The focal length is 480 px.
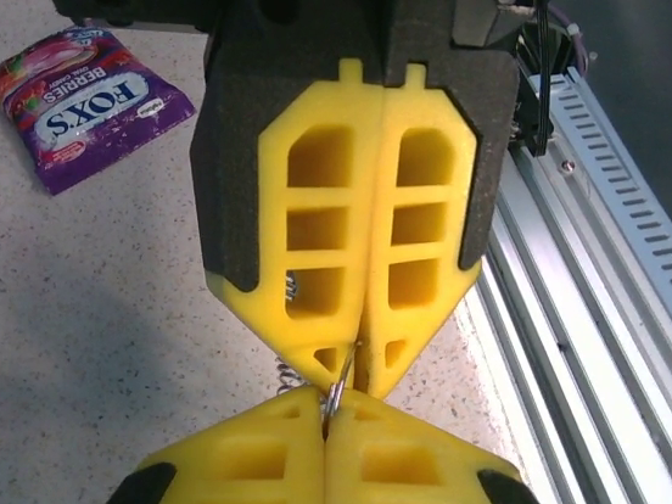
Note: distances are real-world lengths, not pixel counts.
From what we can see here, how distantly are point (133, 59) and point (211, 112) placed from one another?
40.6 centimetres

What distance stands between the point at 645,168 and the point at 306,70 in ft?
1.291

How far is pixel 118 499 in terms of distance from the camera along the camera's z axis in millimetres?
57

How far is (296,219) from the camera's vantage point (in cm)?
8.5

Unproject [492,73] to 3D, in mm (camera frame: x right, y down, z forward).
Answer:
(26, -30, 80)

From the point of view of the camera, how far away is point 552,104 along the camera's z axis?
404mm

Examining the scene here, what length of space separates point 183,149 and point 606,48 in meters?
0.396

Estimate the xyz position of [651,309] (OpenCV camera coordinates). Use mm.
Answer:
(209, 38, 318)

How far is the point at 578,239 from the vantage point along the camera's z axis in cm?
34.6

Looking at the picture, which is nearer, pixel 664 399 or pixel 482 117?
pixel 482 117

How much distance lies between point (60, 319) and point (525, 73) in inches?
16.85

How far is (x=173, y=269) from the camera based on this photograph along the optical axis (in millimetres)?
336

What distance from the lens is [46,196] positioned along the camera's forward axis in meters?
0.368

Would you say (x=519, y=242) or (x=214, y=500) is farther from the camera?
(x=519, y=242)

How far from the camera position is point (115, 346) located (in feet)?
1.019

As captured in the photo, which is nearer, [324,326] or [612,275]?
[324,326]

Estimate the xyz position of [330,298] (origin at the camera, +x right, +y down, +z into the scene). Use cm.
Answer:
(-0.1, 0.8, 8.7)

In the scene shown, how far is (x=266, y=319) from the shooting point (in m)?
0.081

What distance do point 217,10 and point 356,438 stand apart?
79 millimetres

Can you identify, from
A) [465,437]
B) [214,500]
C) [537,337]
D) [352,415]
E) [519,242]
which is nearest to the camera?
[214,500]

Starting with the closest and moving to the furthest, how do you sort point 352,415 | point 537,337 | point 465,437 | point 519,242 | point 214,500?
point 214,500, point 352,415, point 465,437, point 537,337, point 519,242

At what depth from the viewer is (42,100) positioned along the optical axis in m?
0.374

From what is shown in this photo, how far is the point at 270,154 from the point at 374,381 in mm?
48
